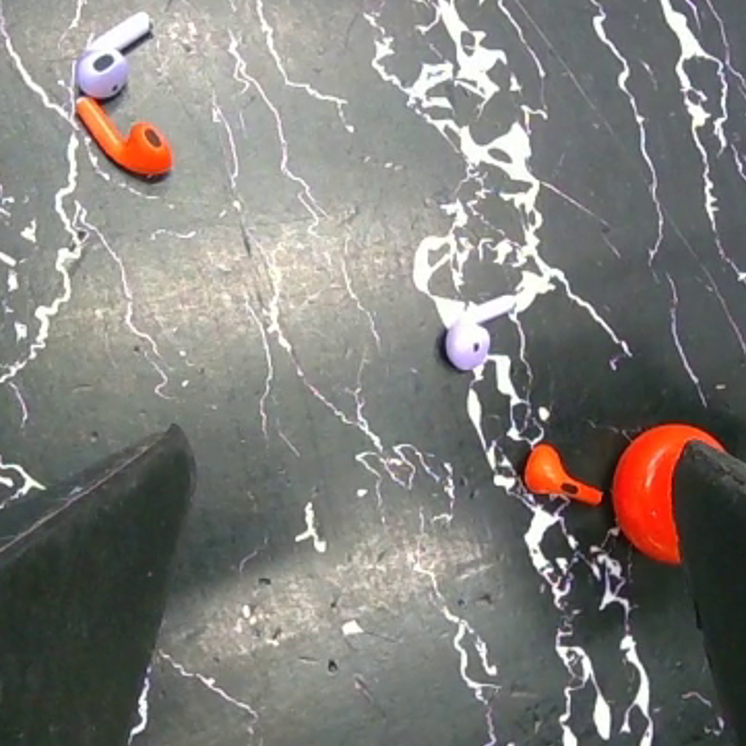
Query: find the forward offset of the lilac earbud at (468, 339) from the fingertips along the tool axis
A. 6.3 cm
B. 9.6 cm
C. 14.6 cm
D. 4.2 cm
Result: B
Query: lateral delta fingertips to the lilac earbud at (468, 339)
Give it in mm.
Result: Right 11 mm
